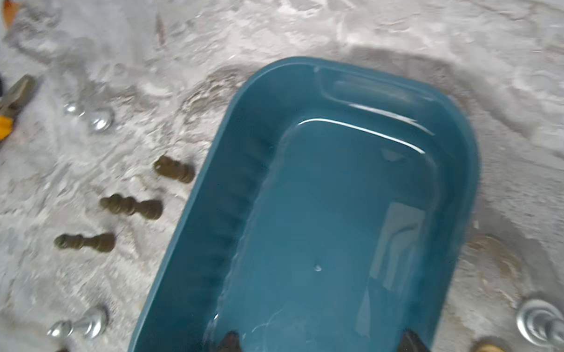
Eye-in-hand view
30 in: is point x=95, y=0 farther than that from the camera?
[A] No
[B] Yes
[A] No
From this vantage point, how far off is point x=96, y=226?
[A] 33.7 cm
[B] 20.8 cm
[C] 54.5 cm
[A] 33.7 cm
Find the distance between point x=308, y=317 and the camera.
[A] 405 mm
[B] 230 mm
[B] 230 mm
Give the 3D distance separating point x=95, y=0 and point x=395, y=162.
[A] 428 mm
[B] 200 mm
[A] 428 mm
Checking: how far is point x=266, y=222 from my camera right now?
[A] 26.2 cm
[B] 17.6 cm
[A] 26.2 cm
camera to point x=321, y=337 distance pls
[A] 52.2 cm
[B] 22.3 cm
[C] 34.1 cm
[B] 22.3 cm
